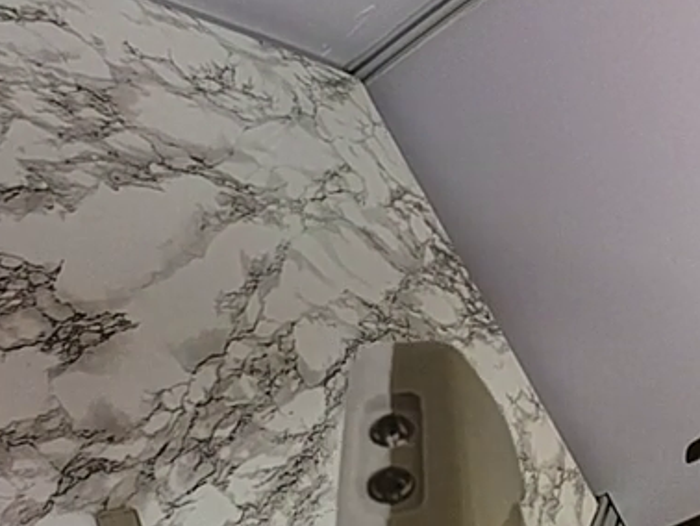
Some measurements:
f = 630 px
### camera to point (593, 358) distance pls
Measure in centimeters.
About 79.1 centimeters.

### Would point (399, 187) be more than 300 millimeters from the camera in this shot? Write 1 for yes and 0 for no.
1

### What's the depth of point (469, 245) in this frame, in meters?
About 0.874 meters.

